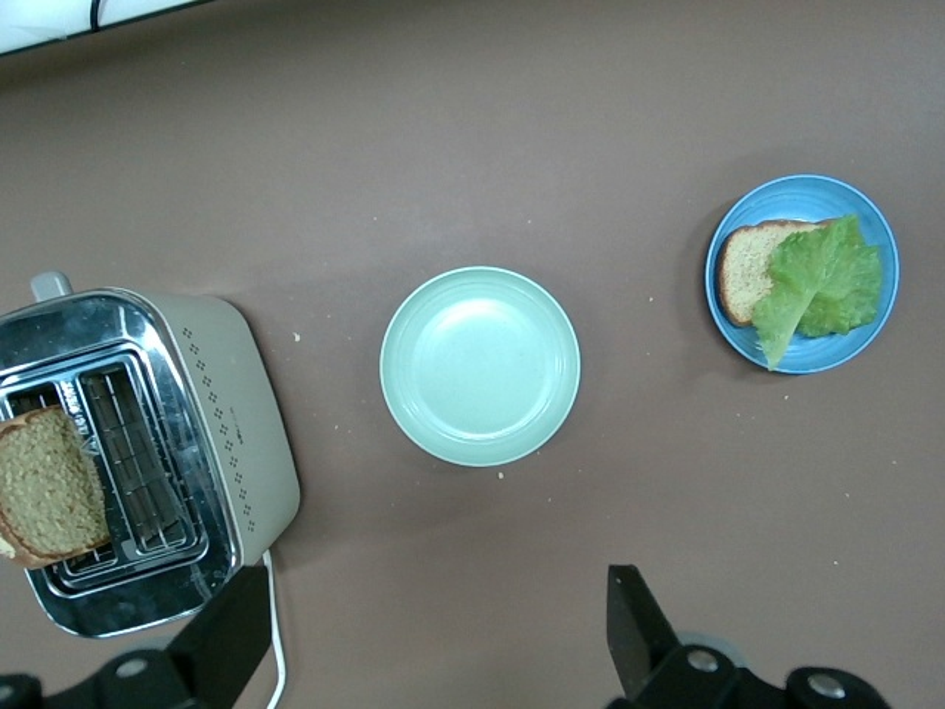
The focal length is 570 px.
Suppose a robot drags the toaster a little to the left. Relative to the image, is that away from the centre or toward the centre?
Away from the centre

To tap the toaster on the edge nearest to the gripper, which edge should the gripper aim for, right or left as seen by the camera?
Right

